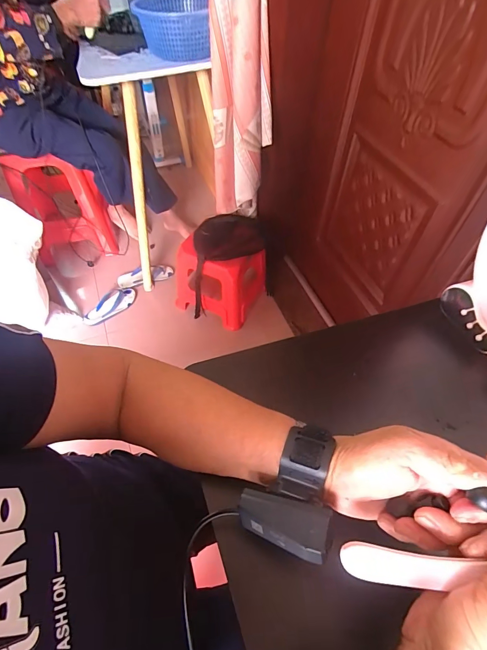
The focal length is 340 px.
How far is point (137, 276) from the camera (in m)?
1.50
